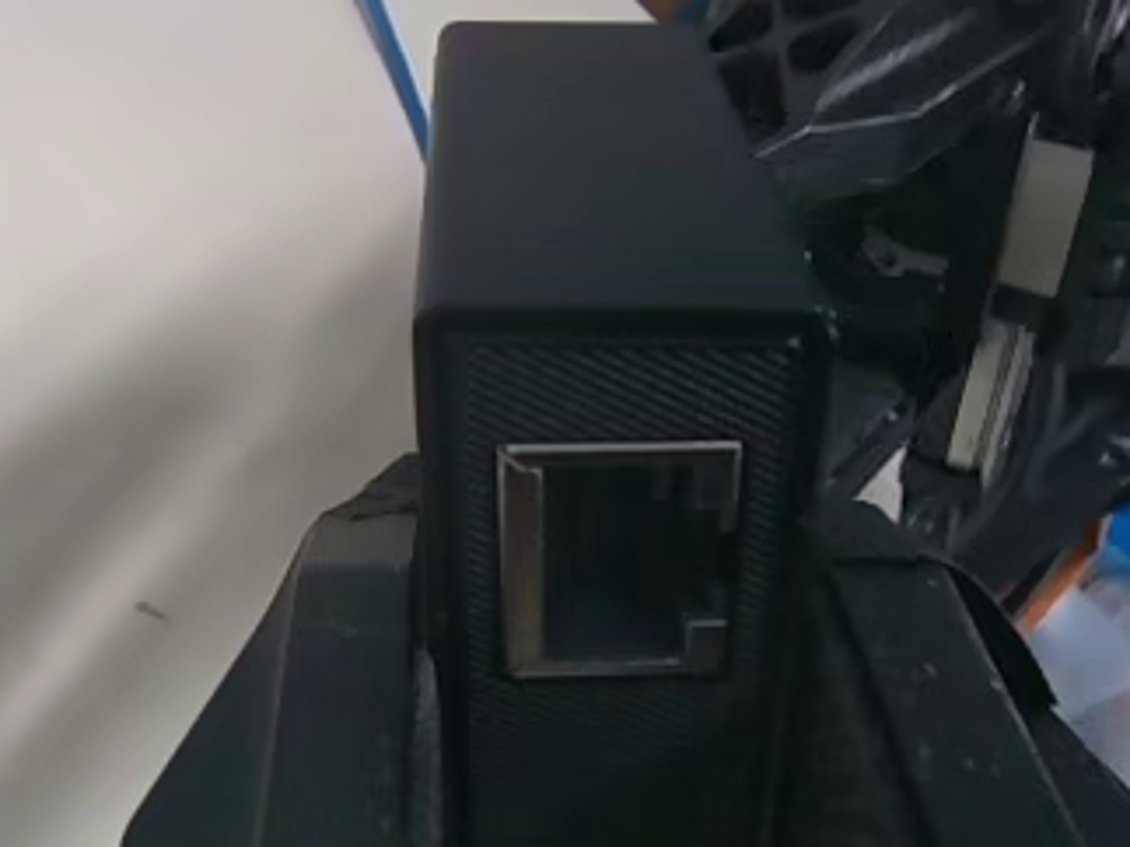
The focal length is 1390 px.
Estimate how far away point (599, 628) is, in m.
0.075
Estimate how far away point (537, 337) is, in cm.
6.9
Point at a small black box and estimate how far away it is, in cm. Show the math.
Location: (620, 320)
Edges: (421, 551), (795, 551)
Size in the image = 795 - 421 = 374 px
Actual size ≈ 2.0 cm
Distance from the camera = focal length · actual size / size in the image = 1390 · 2.0 / 374 = 7.4 cm
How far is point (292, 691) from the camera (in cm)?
7.0
